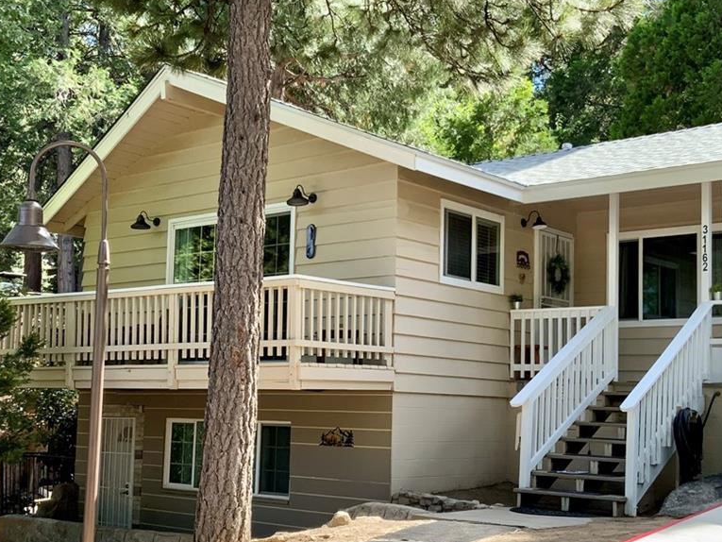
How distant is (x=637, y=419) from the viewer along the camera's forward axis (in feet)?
34.0

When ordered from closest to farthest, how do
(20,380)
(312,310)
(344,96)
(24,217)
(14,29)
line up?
1. (24,217)
2. (312,310)
3. (20,380)
4. (344,96)
5. (14,29)

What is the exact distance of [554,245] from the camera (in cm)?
1442

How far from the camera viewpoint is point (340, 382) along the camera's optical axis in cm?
1126

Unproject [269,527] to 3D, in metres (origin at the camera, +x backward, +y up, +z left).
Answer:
(-12.82, -3.22, 1.15)

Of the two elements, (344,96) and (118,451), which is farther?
(344,96)

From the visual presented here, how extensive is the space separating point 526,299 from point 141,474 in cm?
597

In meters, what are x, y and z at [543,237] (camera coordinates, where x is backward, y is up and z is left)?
(-14.21, 0.46, -2.51)

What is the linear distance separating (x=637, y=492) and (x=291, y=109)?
6181 mm

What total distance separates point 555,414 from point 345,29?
582 cm

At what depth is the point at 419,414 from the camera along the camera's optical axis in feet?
40.3

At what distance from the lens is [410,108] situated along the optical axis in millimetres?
20517

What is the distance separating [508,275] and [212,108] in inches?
183

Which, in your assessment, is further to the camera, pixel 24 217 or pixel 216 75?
pixel 216 75

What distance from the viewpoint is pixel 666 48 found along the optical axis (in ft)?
83.3

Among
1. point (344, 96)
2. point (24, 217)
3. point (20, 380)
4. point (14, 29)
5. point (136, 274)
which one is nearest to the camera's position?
point (24, 217)

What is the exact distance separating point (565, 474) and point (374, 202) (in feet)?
12.8

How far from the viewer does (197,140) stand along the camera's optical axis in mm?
14737

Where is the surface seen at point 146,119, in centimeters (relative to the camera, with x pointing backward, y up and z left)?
(-1449, 214, 303)

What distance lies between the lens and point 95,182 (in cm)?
1565

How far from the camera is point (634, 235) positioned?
1407 cm

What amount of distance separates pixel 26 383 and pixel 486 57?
7.20 meters

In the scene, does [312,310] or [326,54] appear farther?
[326,54]
